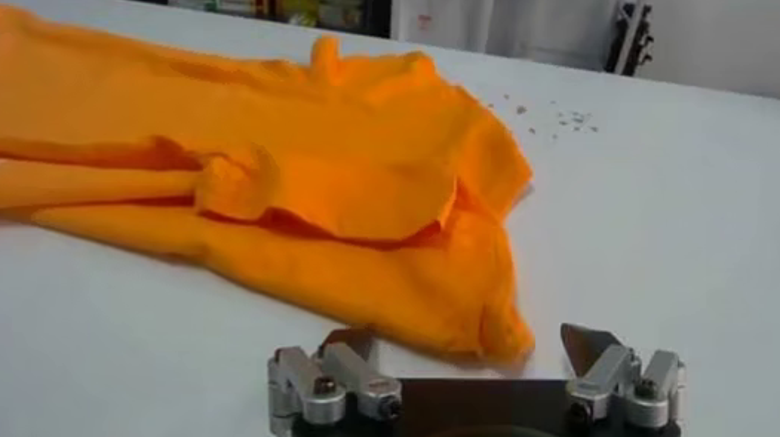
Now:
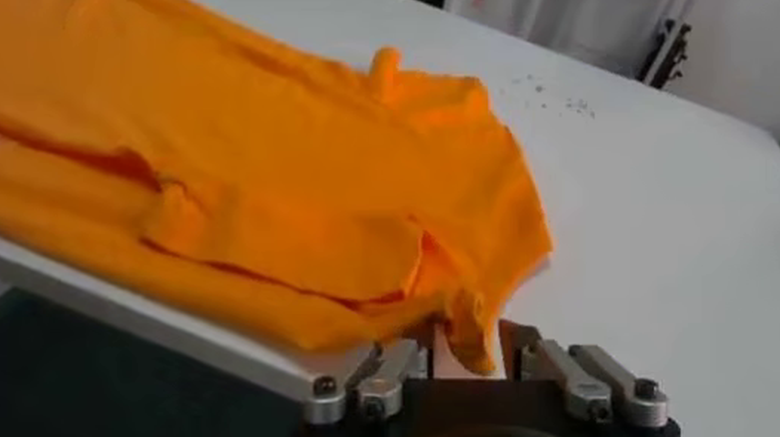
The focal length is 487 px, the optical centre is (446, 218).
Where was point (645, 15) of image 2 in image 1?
[601, 5]
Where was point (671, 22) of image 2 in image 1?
[630, 7]
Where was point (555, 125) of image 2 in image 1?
[551, 151]
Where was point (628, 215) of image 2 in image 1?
[685, 263]
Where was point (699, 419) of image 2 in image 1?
out of view
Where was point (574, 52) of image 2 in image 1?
[536, 56]
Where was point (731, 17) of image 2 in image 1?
out of view
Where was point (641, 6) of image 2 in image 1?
out of view
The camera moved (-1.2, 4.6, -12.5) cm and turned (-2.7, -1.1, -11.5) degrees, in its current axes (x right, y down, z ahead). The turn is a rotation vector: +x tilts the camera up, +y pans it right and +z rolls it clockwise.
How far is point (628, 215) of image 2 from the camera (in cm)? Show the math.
In image 1: (685, 263)
Lens distortion: small
Corrected for the turn = (685, 263) rotated by (2.7, 1.1, 11.5) degrees = (684, 288)
Parallax in y = 288 - 215 = 73 px
Pixels from centre = 288 - 218 = 70 px
Depth = (focal length · move down - pixels from centre · move ahead) / parallax = (487 · 4.6 - 70 · (-12.5)) / 73 = (2240.2 - (-875)) / 73 = 3115.2 / 73 = 42.7 cm
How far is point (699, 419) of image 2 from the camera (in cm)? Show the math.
In image 1: out of view, so can't triangulate
Estimated depth ≈ 28.0 cm
